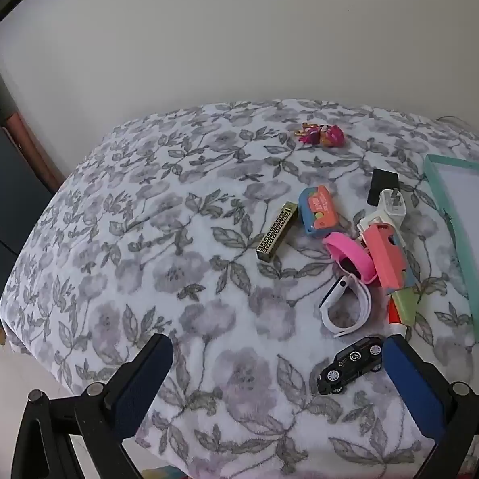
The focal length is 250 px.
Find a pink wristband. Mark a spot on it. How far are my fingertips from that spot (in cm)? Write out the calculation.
Where the fingertips would meet: pixel (275, 330), depth: about 13.1 cm
Pink wristband: pixel (341, 245), depth: about 23.7 cm
Forward = object depth - fingertip depth = 23.7 - 13.1 = 10.6 cm
Right of the fingertips: about 6.4 cm
Down from the fingertips: about -5.4 cm
Distance = sqrt(forward^2 + right^2 + down^2) = sqrt(10.6^2 + 6.4^2 + (-5.4)^2) = 13.5 cm
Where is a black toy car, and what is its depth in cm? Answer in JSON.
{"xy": [361, 358], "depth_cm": 19.9}
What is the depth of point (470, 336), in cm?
21.4
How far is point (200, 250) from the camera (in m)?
0.313
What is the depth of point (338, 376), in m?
0.193
